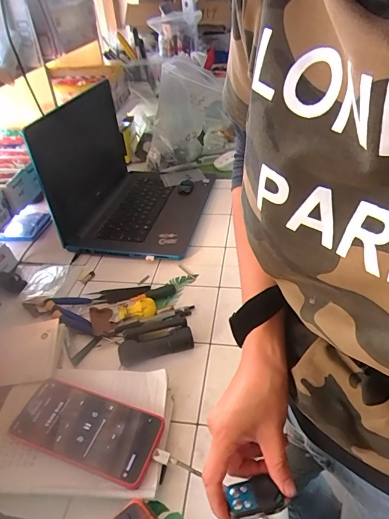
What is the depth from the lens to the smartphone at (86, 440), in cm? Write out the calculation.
Edges: (25, 404), (151, 458)
Physical span across the view ~ 15.6 cm
Apparent span = sqrt((151 - 25)**2 + (458 - 404)**2) = 137 px
Focal length ~ 360 px
Depth = focal length * physical span / apparent span = 360 * 15.6 / 137 = 41.0 cm
